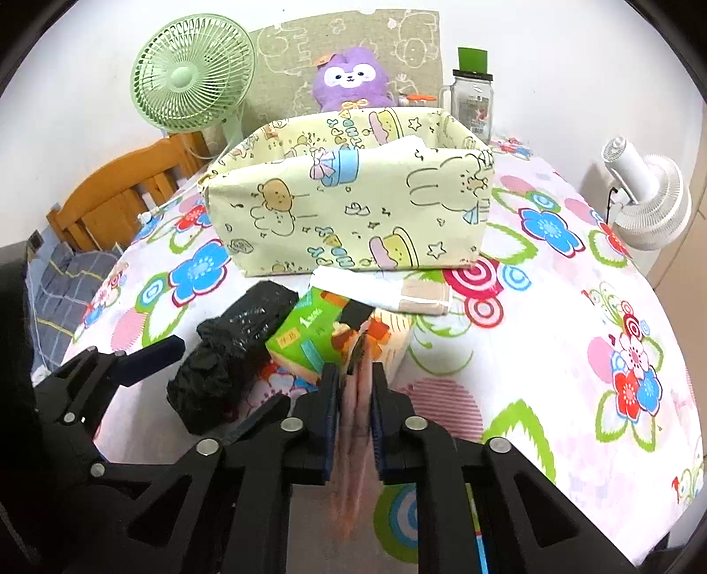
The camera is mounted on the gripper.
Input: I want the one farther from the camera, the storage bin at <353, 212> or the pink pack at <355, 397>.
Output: the storage bin
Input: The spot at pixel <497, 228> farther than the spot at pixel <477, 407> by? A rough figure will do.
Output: 9 centimetres
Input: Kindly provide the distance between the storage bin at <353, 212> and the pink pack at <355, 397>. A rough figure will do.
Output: 11 centimetres
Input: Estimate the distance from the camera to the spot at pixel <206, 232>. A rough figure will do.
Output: 30 centimetres
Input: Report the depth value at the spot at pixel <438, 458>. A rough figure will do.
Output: 6 centimetres
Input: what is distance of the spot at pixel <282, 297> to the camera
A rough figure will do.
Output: 17 centimetres
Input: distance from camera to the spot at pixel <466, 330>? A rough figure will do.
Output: 17 centimetres
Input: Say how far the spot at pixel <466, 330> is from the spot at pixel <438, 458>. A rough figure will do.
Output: 12 centimetres
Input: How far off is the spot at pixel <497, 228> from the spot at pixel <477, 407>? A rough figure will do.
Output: 18 centimetres
